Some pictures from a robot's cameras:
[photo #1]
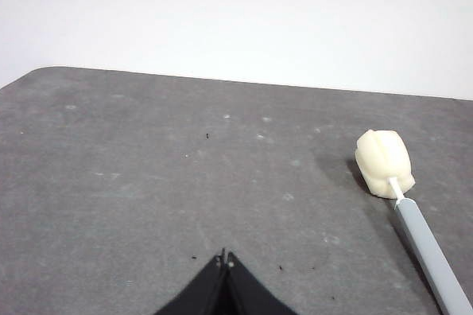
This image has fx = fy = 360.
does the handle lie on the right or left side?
right
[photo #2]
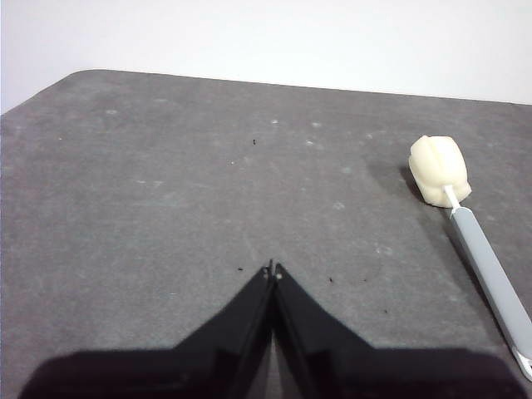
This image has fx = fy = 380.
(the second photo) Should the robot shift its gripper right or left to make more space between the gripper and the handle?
left
